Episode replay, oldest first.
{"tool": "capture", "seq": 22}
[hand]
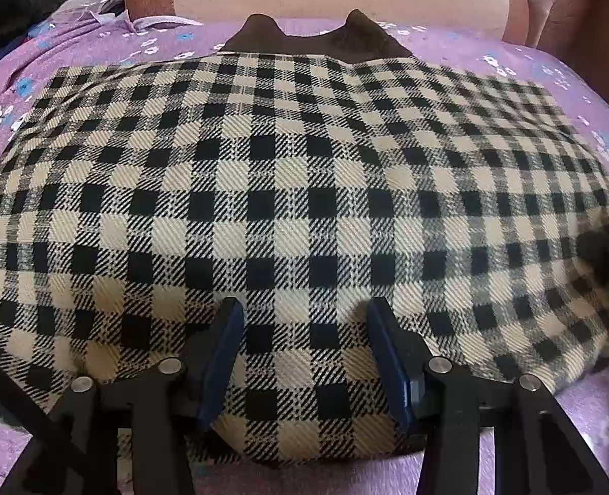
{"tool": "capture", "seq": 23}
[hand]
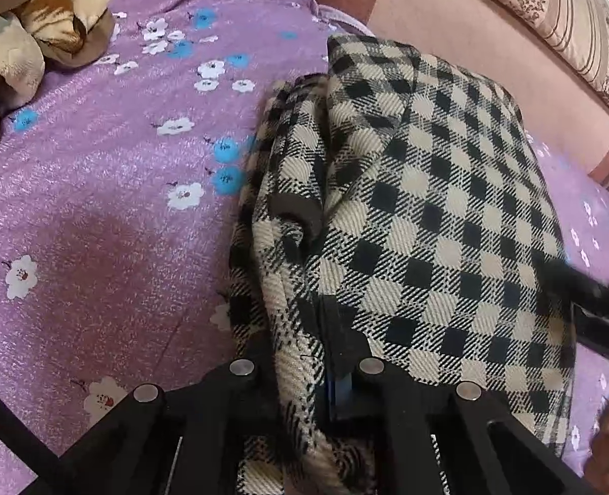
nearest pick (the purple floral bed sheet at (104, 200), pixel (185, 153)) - The purple floral bed sheet at (104, 200)
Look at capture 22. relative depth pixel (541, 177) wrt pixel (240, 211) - 1.3 inches
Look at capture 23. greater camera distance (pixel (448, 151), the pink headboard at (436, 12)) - The pink headboard at (436, 12)
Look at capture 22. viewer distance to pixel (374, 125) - 6.3 inches
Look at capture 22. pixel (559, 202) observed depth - 5.6 inches
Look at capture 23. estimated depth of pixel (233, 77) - 9.0 inches
